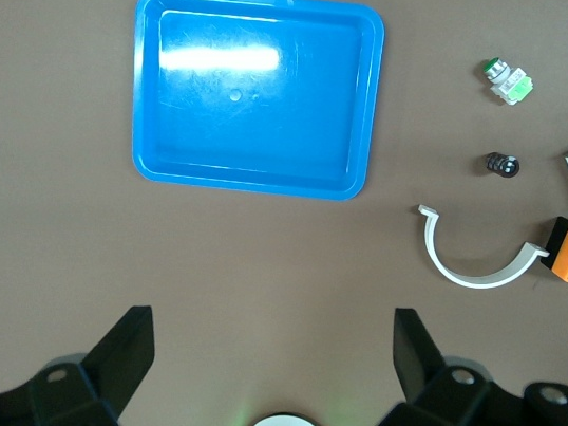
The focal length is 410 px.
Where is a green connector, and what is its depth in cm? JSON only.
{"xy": [507, 81], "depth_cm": 54.1}
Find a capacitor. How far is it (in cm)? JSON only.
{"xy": [503, 164], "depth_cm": 54.4}
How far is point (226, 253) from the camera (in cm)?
63.7
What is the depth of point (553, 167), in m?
0.59
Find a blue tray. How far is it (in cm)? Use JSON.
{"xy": [149, 77], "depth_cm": 57.2}
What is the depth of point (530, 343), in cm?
64.5
